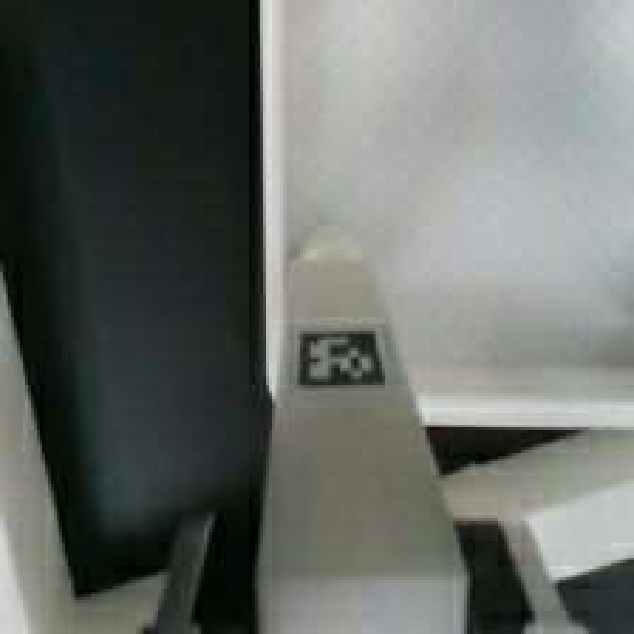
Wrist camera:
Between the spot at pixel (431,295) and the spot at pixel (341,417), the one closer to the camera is the spot at pixel (341,417).
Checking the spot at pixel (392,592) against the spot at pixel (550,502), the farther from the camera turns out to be the spot at pixel (550,502).
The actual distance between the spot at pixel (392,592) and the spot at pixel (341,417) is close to 0.032 metres.
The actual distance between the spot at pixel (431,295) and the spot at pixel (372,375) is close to 0.102 metres.
